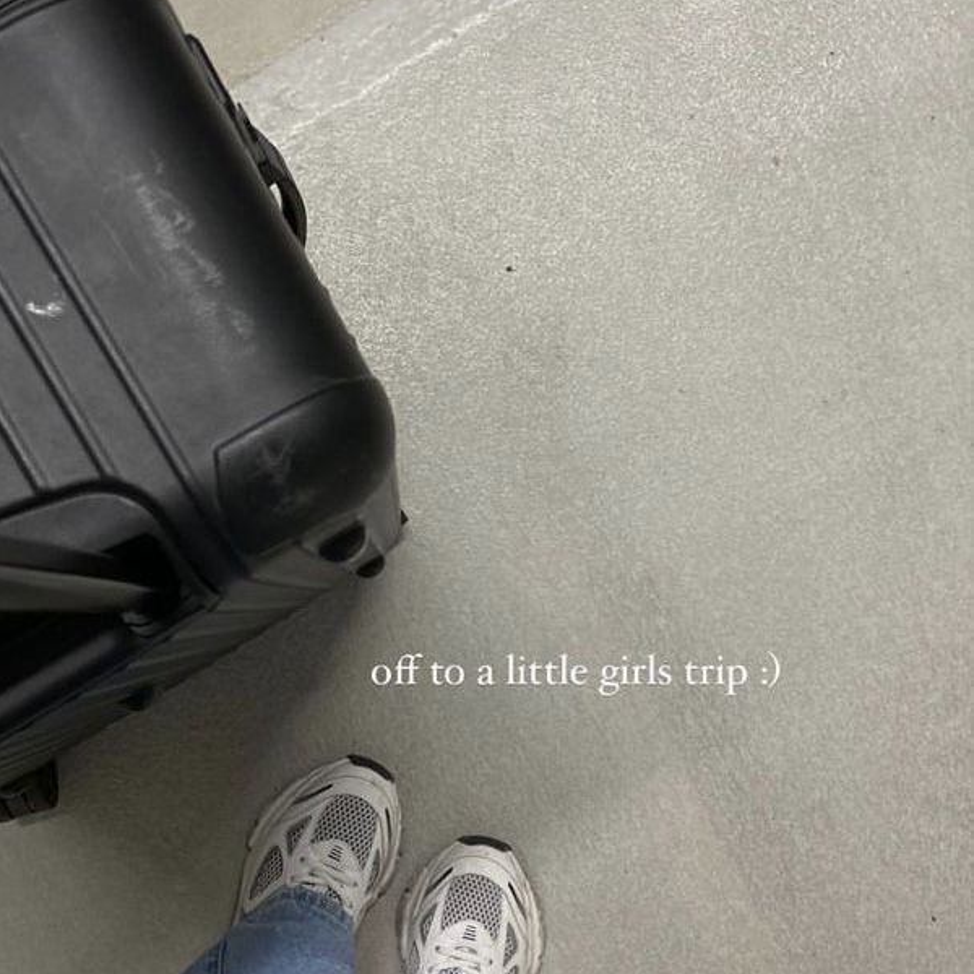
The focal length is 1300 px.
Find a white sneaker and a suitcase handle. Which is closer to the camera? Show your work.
White sneaker: pixel (474, 922), depth: about 124.9 cm
Suitcase handle: pixel (257, 145), depth: about 100.9 cm
Compare the depths: 100.9 < 124.9
Closer: suitcase handle
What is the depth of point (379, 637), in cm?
133.5
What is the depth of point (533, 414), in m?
1.337
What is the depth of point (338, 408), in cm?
85.6
